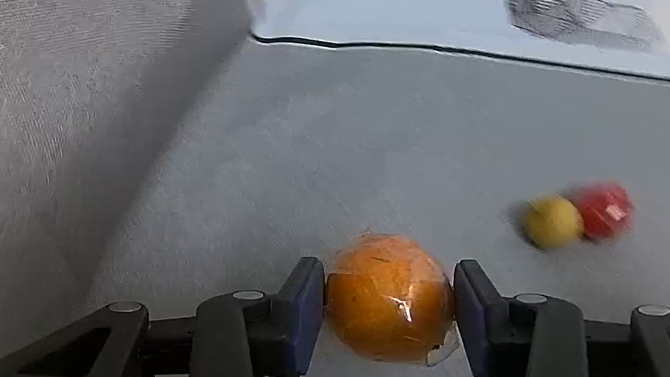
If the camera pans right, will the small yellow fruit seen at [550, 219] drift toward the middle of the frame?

yes

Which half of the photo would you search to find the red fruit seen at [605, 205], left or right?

right

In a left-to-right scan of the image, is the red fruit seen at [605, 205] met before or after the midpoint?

after

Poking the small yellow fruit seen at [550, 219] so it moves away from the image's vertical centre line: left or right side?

left

